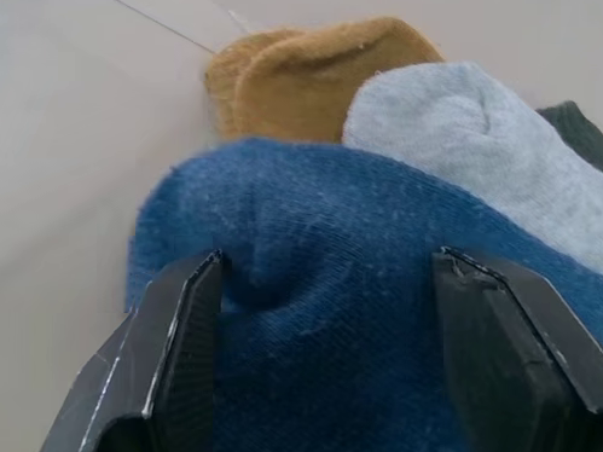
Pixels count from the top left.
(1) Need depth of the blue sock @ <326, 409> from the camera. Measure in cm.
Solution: About 8.7 centimetres
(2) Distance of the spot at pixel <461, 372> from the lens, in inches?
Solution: About 3.1 inches
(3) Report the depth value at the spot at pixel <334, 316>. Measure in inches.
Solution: About 3.4 inches
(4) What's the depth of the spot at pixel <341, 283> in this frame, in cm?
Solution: About 8.8 centimetres
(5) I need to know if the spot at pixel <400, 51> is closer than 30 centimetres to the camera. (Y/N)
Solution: Y
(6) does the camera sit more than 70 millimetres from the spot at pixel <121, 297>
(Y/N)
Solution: Y
